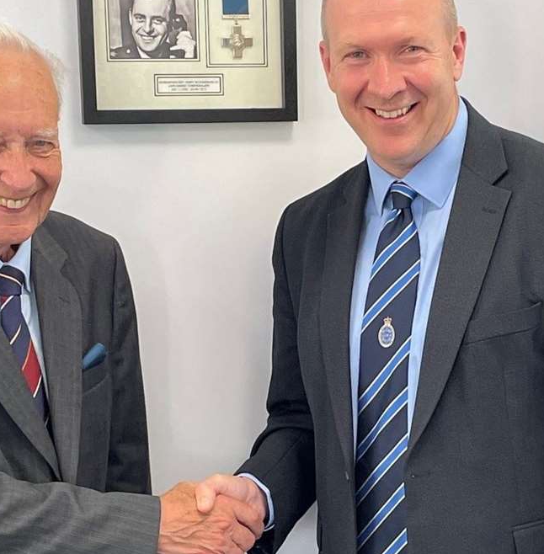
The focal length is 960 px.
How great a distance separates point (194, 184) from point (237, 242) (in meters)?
0.14

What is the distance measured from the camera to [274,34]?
1.91m

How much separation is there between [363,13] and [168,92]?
0.51 metres

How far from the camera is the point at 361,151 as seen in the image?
6.47ft

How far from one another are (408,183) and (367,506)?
529 millimetres

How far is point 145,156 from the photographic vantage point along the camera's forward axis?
1.91m

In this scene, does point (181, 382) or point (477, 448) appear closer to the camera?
point (477, 448)

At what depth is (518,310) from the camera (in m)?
1.42

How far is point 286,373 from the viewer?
5.99 ft

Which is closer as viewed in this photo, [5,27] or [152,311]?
[5,27]

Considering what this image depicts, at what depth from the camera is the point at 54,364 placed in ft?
5.15

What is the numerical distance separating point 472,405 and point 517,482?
135 millimetres

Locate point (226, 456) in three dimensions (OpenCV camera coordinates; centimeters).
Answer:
(-10, 38, 200)

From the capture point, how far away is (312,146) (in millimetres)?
1960

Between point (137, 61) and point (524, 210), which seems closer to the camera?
point (524, 210)

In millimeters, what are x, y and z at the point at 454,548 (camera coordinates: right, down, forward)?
(275, 410, 1436)

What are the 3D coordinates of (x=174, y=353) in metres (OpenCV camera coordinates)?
(-0.20, 0.16, 1.97)

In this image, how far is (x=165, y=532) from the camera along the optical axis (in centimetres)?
156

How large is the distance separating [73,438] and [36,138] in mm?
477

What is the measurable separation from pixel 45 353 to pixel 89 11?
0.68m

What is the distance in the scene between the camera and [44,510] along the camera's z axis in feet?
4.75
